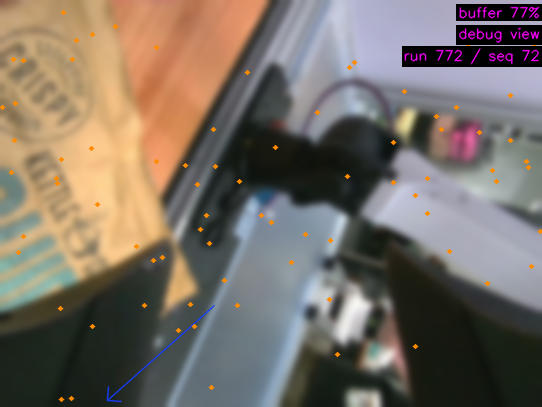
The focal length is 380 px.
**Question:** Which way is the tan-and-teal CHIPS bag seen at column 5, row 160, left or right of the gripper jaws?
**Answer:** left

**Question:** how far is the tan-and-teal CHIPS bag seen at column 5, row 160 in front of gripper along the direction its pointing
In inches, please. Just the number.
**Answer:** 1.4

